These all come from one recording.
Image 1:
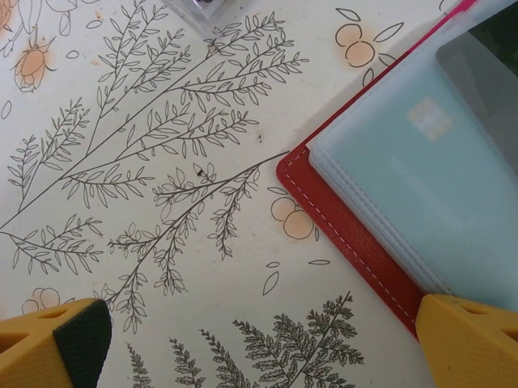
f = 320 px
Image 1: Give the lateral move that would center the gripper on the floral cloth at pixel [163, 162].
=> It comes to 3.8 cm to the left.
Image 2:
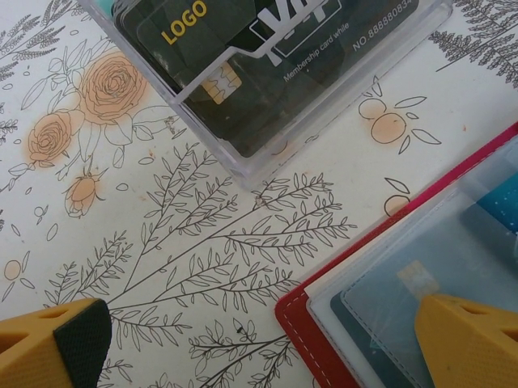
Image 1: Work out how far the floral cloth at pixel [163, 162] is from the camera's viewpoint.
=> About 12.1 cm from the camera.
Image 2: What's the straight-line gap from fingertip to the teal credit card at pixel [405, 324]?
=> That's about 4.3 cm.
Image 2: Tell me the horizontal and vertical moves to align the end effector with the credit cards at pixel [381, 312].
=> I'd say 3.7 cm to the right and 0.3 cm down.
